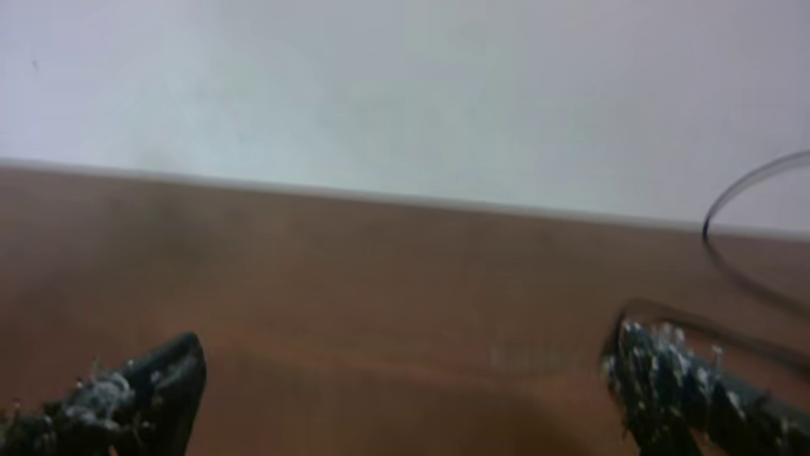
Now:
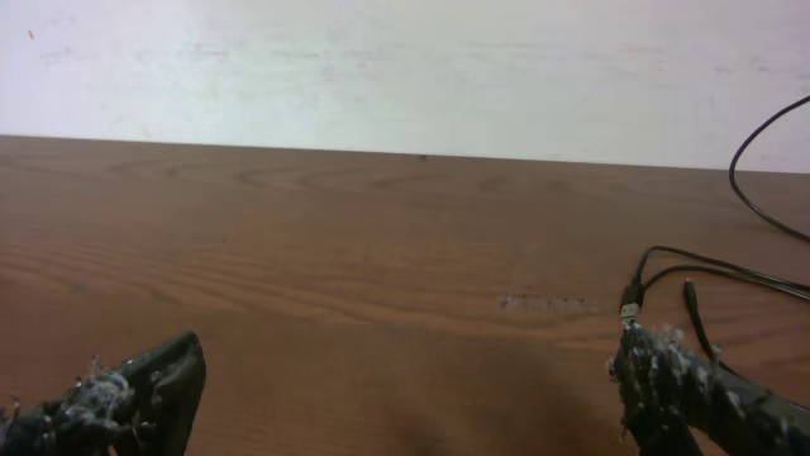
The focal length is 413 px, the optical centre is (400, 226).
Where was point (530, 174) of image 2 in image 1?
[516, 222]
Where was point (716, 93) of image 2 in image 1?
[689, 153]
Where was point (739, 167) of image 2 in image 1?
[712, 223]
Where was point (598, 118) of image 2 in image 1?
[580, 171]
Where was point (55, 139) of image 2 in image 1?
[46, 167]
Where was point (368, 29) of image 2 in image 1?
[365, 79]
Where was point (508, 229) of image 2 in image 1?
[493, 278]
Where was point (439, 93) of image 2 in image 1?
[430, 141]
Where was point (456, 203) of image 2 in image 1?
[443, 249]
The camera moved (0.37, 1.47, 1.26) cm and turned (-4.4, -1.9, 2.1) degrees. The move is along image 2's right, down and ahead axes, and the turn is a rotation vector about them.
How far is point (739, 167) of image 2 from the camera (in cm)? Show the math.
Same point in image 1: (712, 223)
Lens distortion: small
With the camera's turn undone = (712, 223) rotated by (4.4, 1.9, -2.1) degrees = (735, 179)
Disparity in y = 179 − 167 = 12 px
Pixels from centre = 179 − 226 = -47 px
Depth = (focal length × move down − pixels from centre × move ahead) / disparity = (413 × 1.47 − (-47) × 1.26) / 12 = (607.11 − (-59.22)) / 12 = 666.33 / 12 = 55.5 cm
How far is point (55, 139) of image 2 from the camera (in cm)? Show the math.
Same point in image 1: (46, 167)
Lens distortion: small
With the camera's turn undone = (46, 167) rotated by (4.4, 1.9, -2.1) degrees = (62, 149)
Disparity in y = 149 − 139 = 10 px
Pixels from centre = 149 − 226 = -77 px
Depth = (focal length × move down − pixels from centre × move ahead) / disparity = (413 × 1.47 − (-77) × 1.26) / 10 = (607.11 − (-97.02)) / 10 = 704.13 / 10 = 70.4 cm
